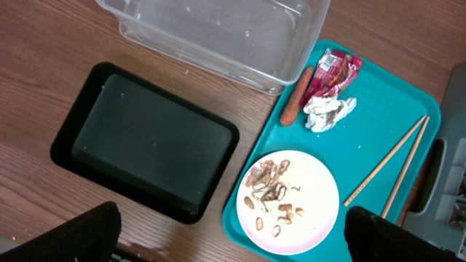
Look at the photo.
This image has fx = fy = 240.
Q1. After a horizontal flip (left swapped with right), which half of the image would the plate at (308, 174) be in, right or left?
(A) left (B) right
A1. A

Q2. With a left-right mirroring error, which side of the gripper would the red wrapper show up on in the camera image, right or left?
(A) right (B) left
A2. B

